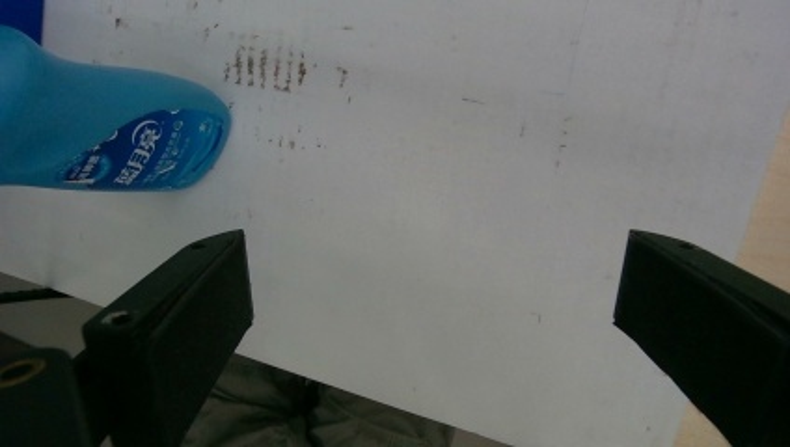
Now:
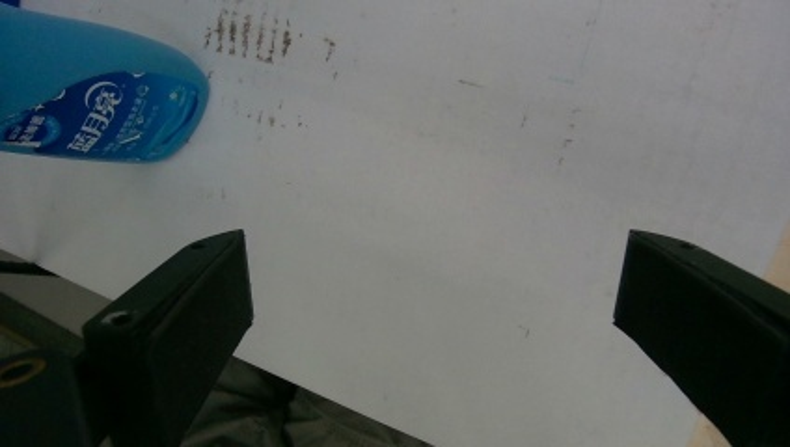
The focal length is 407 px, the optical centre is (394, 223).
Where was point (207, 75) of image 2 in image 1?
[228, 106]
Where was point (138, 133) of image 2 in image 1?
[173, 163]
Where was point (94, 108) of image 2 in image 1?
[138, 145]
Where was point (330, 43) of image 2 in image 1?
[343, 71]
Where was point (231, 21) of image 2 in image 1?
[249, 56]
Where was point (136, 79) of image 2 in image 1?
[173, 115]
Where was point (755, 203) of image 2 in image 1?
[726, 190]
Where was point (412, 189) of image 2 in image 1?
[426, 197]
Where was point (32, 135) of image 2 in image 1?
[88, 172]
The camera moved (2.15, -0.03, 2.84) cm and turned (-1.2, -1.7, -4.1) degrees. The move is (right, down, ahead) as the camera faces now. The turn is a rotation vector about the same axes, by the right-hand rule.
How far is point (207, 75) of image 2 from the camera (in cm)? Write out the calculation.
Same point in image 1: (228, 106)
Lens distortion: small
With the camera's turn undone = (228, 106) rotated by (1.2, 1.7, 4.1) degrees = (250, 87)
Shift in x = 250 − 207 = 43 px
Pixels from centre = 250 − 394 = -144 px
Depth = (focal length × move right − pixels from centre × move ahead) / shift = (407 × 2.15 − (-144) × 2.84) / 43 = (875.05 − (-408.96)) / 43 = 1284.01 / 43 = 29.9 cm
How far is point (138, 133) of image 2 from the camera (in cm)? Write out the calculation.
Same point in image 1: (173, 163)
Lens distortion: small
With the camera's turn undone = (173, 163) rotated by (1.2, 1.7, 4.1) degrees = (193, 140)
Shift in x = 193 − 138 = 55 px
Pixels from centre = 193 − 394 = -201 px
Depth = (focal length × move right − pixels from centre × move ahead) / shift = (407 × 2.15 − (-201) × 2.84) / 55 = (875.05 − (-570.84)) / 55 = 1445.89 / 55 = 26.3 cm
